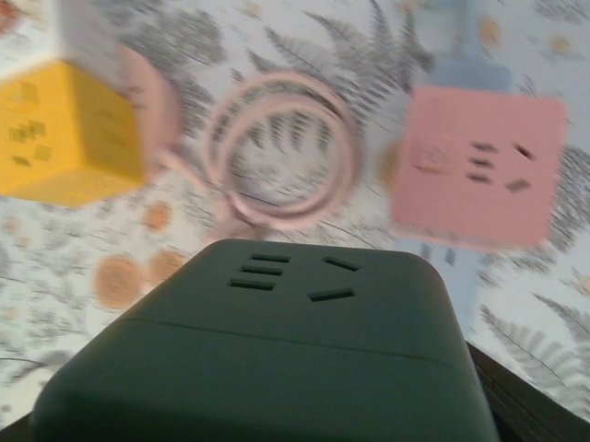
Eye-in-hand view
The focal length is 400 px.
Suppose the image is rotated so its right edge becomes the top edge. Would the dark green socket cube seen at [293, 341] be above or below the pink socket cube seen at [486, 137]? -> below
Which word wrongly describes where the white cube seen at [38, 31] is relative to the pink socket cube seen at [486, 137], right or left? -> right
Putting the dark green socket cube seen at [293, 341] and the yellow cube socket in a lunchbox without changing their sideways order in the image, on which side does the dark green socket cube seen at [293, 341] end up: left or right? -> right
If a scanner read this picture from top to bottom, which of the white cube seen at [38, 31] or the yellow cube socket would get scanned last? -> the yellow cube socket
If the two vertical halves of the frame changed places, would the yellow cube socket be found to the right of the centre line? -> yes
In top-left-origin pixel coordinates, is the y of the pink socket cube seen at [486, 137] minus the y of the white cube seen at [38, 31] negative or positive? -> positive
